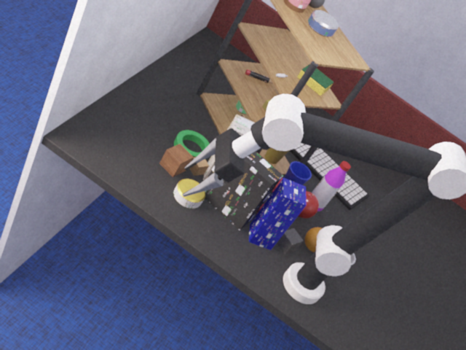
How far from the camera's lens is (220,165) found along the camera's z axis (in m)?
1.430

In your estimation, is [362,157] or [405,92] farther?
[405,92]

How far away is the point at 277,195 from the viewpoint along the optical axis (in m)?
1.675

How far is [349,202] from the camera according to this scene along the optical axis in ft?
6.774

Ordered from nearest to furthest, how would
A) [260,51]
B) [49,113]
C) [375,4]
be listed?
1. [49,113]
2. [260,51]
3. [375,4]

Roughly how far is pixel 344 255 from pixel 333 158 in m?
0.715

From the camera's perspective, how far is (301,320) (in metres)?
1.650

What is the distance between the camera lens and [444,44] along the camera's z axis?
12.591 feet

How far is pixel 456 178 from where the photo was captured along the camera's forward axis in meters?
1.363

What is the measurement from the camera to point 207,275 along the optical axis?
265.1 centimetres

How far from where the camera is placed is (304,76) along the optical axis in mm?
1677

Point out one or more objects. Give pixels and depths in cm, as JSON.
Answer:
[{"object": "sponge", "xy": [317, 81], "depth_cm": 184.3}, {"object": "cup", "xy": [298, 173], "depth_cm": 200.1}]

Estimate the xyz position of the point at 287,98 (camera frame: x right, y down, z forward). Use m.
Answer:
(0.122, -0.169, 1.397)

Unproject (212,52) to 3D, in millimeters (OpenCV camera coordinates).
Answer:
(-77, -455, 2349)

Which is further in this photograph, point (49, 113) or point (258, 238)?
point (258, 238)

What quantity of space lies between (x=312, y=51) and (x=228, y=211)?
1.623 feet

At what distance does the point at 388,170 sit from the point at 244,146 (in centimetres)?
105.7

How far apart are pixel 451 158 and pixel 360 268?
613mm
